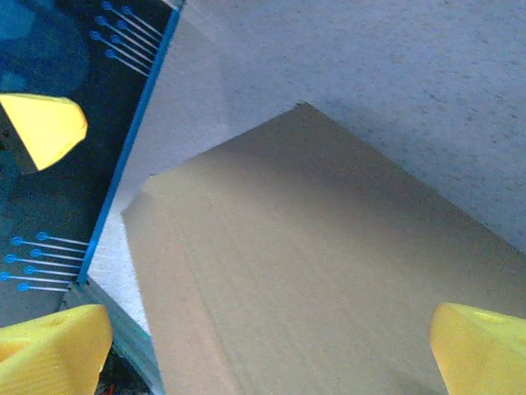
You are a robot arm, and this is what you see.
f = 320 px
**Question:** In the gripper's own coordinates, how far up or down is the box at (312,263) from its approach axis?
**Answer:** down: 44 mm

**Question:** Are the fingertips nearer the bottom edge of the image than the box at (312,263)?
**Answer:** yes

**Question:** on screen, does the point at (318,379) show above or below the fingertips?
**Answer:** below

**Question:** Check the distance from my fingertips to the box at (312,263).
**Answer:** 99 mm

